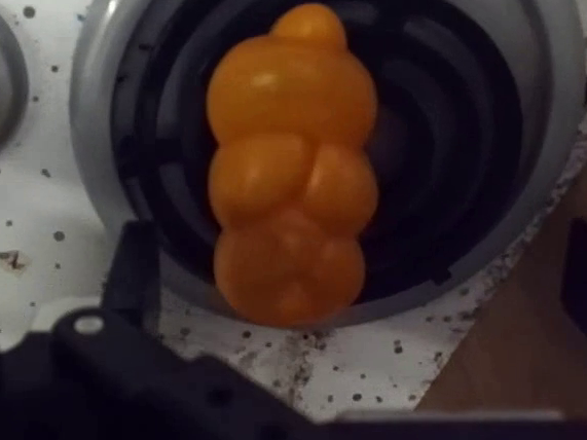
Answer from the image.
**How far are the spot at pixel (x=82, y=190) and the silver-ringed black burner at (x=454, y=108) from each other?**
I'd say 102 mm.

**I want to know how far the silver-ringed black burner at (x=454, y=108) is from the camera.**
It's about 195 mm away.

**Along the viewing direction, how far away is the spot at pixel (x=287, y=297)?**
The depth is 180 mm.

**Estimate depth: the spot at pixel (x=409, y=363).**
The spot at pixel (x=409, y=363) sits about 256 mm away.

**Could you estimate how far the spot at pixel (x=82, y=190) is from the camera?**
The depth is 206 mm.

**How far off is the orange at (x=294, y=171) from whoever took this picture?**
Approximately 167 mm.

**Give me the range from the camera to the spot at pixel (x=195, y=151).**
Depth: 185 mm.

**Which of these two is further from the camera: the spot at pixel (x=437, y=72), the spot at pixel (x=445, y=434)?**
the spot at pixel (x=437, y=72)

